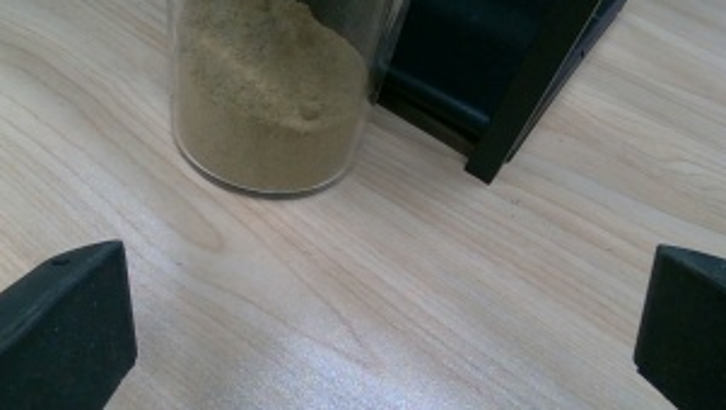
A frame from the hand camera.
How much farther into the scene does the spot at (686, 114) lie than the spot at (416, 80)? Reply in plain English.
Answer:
That's about 1.7 inches.
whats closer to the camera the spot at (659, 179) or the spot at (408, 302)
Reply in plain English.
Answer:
It looks like the spot at (408, 302) is nearer.
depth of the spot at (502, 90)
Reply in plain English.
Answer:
I'd say 5.2 inches.
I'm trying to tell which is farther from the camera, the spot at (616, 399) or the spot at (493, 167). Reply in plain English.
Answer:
The spot at (493, 167), by depth.
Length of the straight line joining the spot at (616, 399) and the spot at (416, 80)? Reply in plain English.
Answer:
I'd say 3.1 inches.
